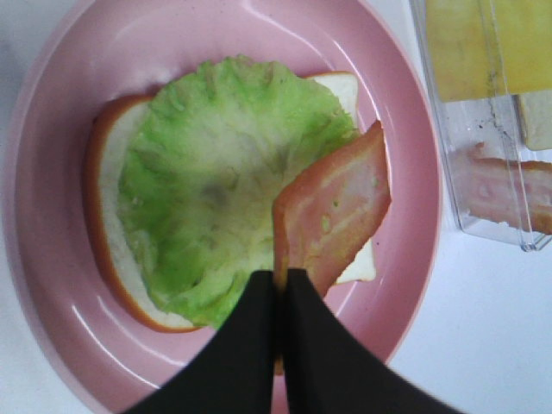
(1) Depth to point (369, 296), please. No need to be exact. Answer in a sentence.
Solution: I'd say 24 cm.
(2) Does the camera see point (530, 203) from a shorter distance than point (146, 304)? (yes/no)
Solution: No
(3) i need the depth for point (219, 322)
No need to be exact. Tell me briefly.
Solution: Roughly 17 cm.
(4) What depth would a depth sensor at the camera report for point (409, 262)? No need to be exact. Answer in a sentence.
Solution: I'd say 24 cm.
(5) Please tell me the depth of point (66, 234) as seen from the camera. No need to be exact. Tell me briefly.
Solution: Somewhere near 15 cm.
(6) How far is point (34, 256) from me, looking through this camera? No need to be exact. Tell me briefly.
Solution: Close to 14 cm.
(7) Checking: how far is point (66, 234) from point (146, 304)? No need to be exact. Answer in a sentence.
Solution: I'd say 4 cm.
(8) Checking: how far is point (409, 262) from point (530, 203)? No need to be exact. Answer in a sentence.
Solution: That's roughly 8 cm.
